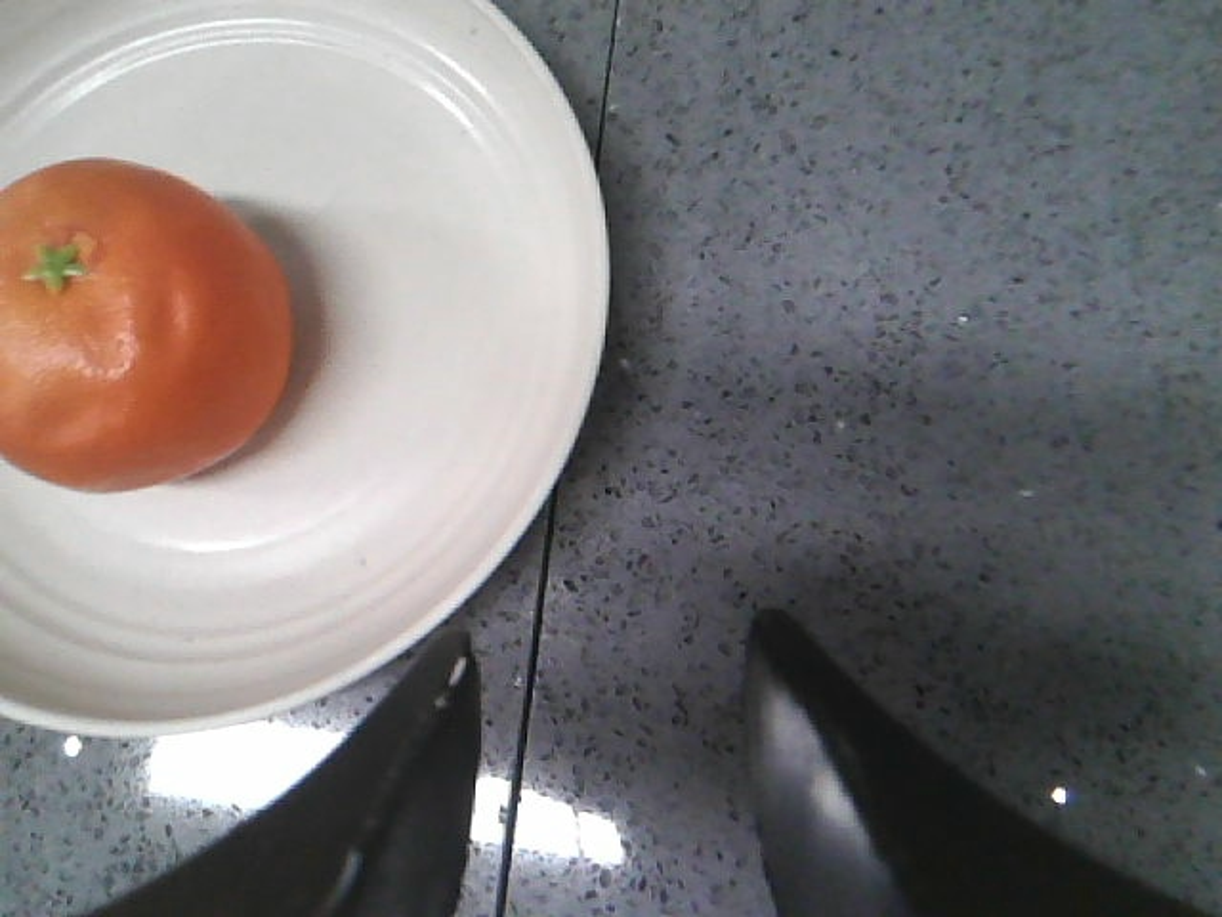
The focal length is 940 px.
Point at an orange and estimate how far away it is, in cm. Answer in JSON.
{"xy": [146, 319], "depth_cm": 18.8}
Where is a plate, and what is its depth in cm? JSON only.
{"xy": [396, 142], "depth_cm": 25.2}
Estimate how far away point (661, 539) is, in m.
0.229
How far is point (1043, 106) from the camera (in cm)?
24.7
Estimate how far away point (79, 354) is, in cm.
18.6
